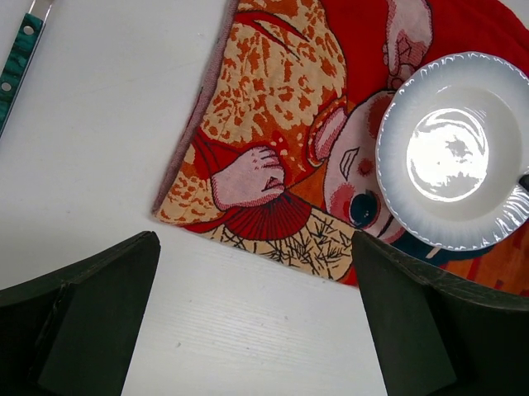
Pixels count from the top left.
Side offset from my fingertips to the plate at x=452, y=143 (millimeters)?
right by 228 mm
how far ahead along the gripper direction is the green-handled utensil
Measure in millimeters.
176 mm
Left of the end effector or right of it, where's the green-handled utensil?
left
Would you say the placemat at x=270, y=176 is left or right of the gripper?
right
